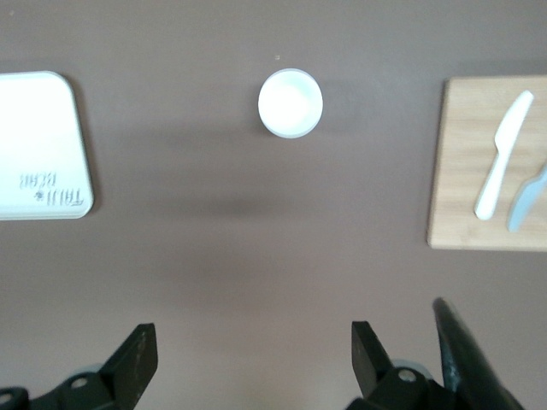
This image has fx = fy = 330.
Operator: Please report the distance between the lens and the spot at pixel x=180, y=258. Answer in metres. Format: JSON
Robot: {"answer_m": 0.547}
Operator: what depth is the spot at pixel x=289, y=98 at
Answer in metres. Format: JSON
Robot: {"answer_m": 0.395}
Operator: Would you say the spot at pixel x=222, y=71 or the spot at pixel x=401, y=386 is farther from the camera? Format: JSON
Robot: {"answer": "spot at pixel x=222, y=71"}
Operator: Between the spot at pixel x=107, y=355 and the spot at pixel x=289, y=98, what's the distance? Answer in metres. Format: JSON
Robot: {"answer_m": 0.571}
Operator: the camera and the spot at pixel x=19, y=290 more than 0.8 metres apart? Format: JSON
Robot: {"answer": false}
Operator: Estimate how far from the lens the spot at pixel x=26, y=196 is. Answer in metres. Format: JSON
Robot: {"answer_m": 0.537}
